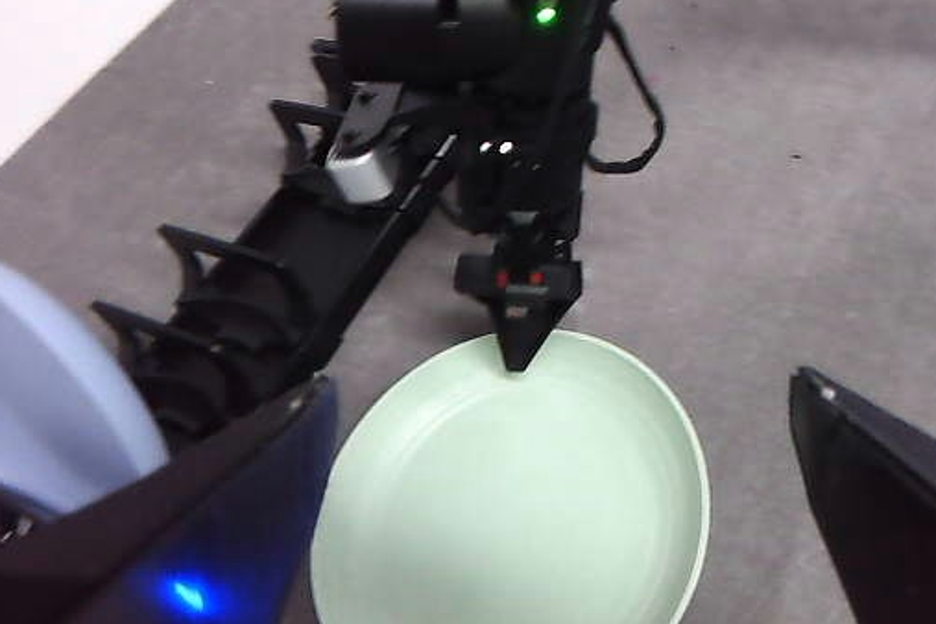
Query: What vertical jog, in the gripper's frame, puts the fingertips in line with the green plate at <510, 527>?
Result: Shift 8.7 in down.
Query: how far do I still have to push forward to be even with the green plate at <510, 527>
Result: The green plate at <510, 527>: 9.2 in.
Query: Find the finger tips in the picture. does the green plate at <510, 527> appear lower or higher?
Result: In the picture, the green plate at <510, 527> appears lower than the finger tips.
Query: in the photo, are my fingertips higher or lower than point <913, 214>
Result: In the photo, the fingertips appear lower than point <913, 214>.
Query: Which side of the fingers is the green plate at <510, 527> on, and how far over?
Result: About 1.1 in to the left.
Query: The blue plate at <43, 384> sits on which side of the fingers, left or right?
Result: Looks like left.
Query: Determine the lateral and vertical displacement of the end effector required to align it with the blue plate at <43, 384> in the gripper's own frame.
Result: It's 10.6 in to the left and 6.1 in down in the gripper's frame.
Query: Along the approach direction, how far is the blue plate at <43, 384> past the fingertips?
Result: 10.5 in more.
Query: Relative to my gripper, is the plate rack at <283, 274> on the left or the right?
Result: Left!
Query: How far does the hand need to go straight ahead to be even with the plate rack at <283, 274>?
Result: Estimated 13.1 in.
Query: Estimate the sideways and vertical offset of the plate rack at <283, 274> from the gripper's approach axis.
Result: Aligning the claw with the plate rack at <283, 274> in the gripper's own frame takes 6.4 in to the left and 4.8 in down.
